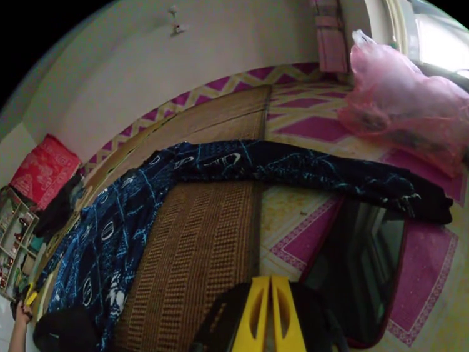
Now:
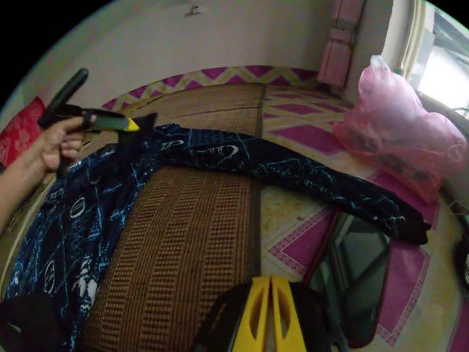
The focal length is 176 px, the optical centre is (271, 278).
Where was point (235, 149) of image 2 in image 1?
[237, 156]
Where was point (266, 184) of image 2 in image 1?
[268, 184]
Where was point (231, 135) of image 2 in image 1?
[235, 143]
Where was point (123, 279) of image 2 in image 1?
[146, 289]
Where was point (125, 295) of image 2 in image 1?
[147, 302]
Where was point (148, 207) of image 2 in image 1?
[165, 223]
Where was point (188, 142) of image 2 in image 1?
[198, 157]
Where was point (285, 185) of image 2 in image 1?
[286, 182]
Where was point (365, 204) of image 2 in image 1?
[372, 187]
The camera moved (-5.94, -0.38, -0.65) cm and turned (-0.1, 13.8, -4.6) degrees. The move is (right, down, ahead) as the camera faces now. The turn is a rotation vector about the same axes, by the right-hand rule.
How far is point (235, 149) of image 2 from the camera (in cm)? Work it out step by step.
Match in image 1: (237, 156)
Lens distortion: too large to triangulate
Depth ~ 35.7 cm
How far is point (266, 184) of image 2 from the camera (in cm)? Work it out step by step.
Match in image 1: (268, 184)
Lens distortion: too large to triangulate
Depth ~ 33.8 cm
